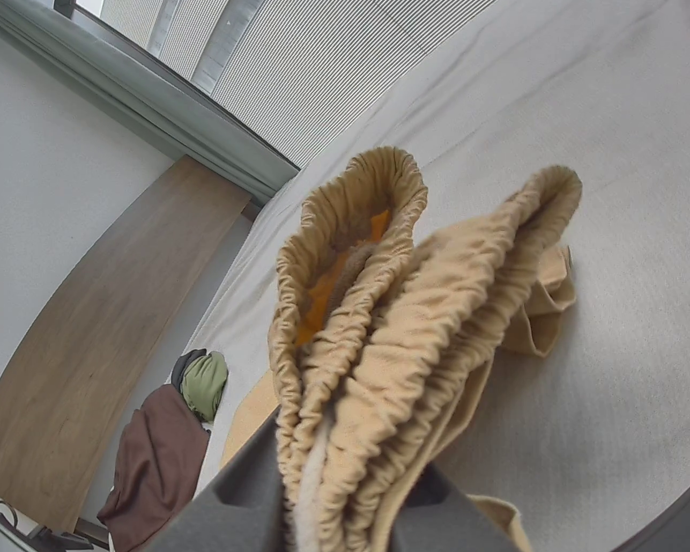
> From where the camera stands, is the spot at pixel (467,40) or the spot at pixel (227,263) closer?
the spot at pixel (467,40)
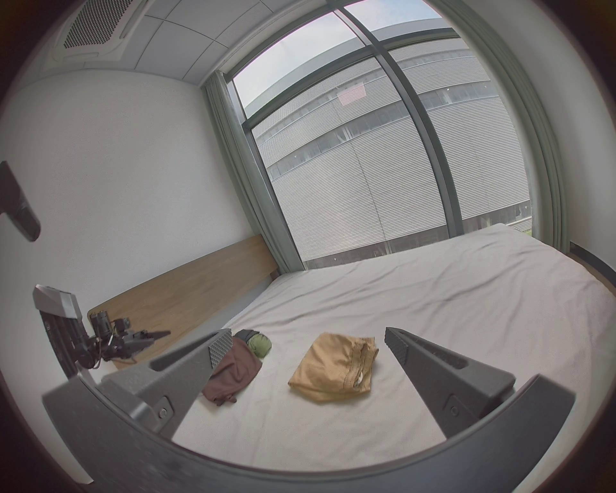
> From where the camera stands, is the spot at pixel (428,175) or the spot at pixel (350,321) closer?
the spot at pixel (350,321)
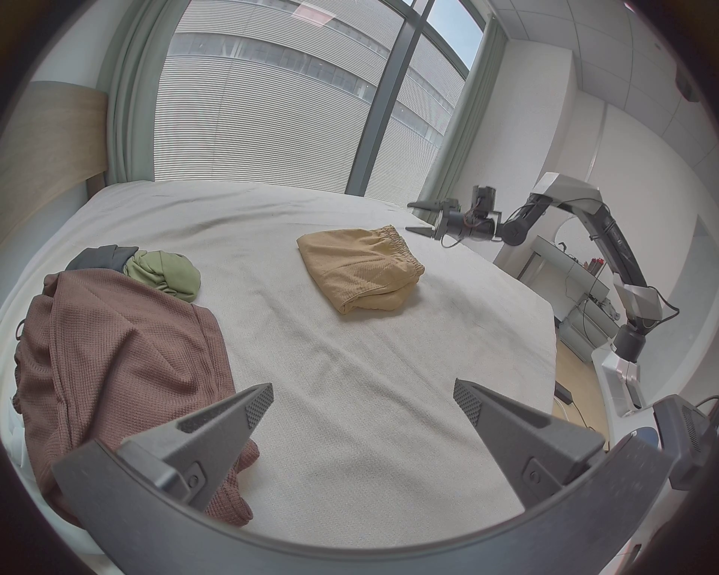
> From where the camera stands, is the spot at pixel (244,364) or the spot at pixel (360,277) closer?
the spot at pixel (244,364)
